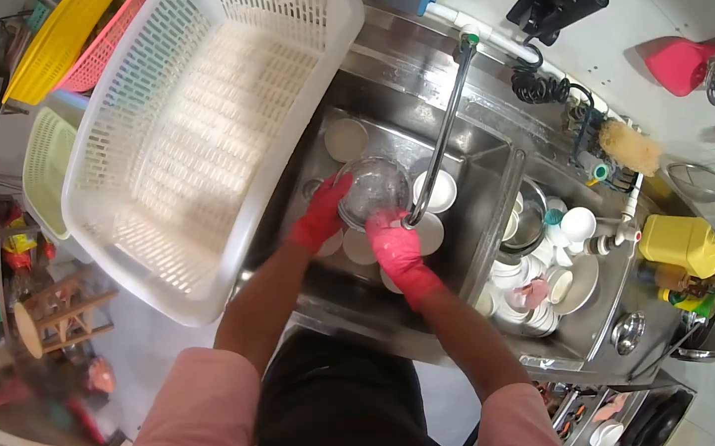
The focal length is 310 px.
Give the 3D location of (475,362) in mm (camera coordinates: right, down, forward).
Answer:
(153, 188, 355)

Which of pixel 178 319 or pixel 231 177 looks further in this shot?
pixel 231 177

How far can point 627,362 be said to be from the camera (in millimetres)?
674

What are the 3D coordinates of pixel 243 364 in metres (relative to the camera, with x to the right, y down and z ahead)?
(-0.132, 0.162, 0.306)

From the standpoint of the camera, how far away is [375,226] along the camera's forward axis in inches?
21.97

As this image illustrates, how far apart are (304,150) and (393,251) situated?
16.95 inches

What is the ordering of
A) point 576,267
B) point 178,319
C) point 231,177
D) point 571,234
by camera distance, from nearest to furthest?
1. point 178,319
2. point 231,177
3. point 571,234
4. point 576,267

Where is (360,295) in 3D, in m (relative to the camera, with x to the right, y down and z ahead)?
(0.008, 0.202, 0.840)

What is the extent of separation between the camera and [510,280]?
789 millimetres

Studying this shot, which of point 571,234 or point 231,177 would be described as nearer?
point 231,177

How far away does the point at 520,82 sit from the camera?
403 mm

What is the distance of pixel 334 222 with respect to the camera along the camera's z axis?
22.59 inches

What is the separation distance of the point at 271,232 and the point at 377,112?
440 millimetres

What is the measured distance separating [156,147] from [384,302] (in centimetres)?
67.8

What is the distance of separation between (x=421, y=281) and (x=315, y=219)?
21.7 cm

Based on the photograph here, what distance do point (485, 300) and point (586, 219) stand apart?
38.5cm

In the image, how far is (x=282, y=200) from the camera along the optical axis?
2.709 feet

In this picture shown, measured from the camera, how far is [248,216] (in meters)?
0.373

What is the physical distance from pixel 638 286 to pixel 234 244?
3.366 ft

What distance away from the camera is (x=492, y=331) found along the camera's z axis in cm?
36.4

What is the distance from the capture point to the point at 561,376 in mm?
613

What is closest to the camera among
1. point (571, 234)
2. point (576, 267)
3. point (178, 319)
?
point (178, 319)
